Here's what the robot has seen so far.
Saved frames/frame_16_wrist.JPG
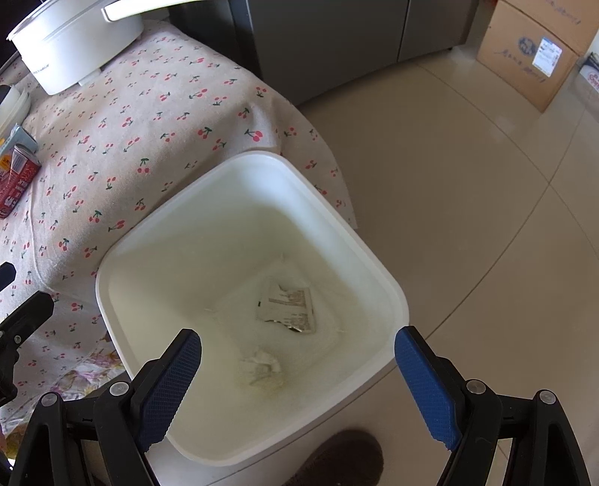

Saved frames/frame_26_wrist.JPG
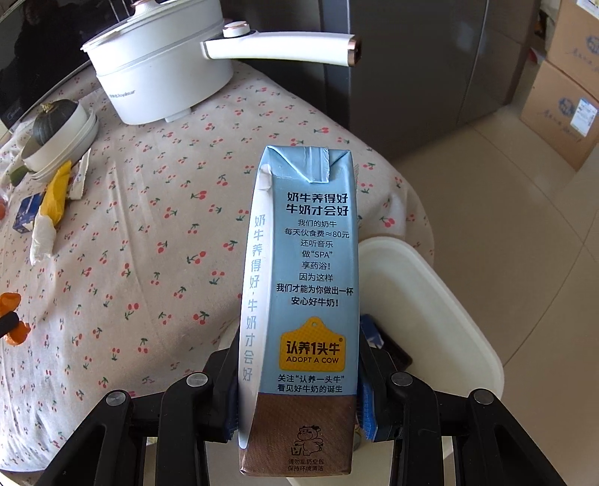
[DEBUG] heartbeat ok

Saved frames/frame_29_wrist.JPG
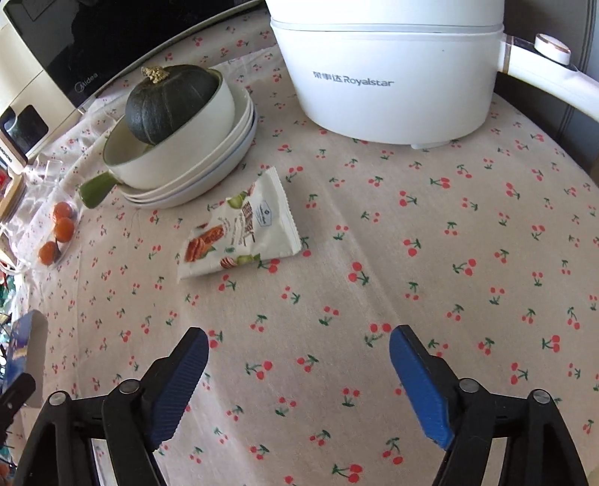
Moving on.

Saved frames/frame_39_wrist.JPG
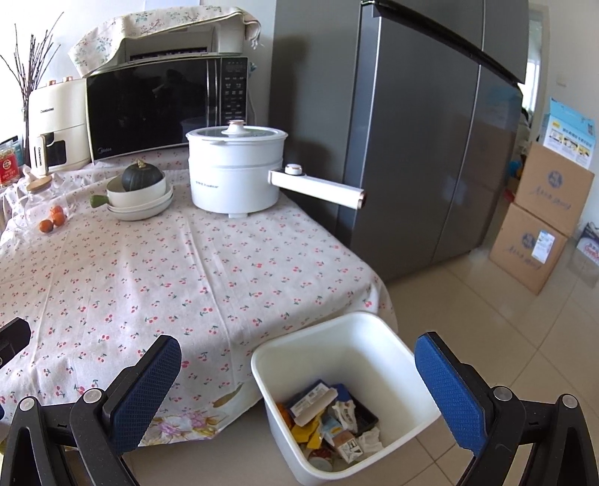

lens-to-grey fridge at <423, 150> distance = 640 millimeters
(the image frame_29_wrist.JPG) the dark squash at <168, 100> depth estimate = 193 millimeters
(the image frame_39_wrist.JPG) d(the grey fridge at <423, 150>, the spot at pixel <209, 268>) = 613 millimeters
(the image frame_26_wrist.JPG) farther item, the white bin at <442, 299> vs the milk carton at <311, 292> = the white bin
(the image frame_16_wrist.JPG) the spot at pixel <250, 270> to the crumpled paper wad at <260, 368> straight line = 156 millimeters
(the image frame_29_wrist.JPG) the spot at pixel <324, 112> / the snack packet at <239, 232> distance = 133 millimeters
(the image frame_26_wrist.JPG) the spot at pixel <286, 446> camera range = 69 millimeters
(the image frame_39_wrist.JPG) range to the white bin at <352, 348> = 464 millimeters
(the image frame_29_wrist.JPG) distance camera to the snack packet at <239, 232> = 193 millimeters
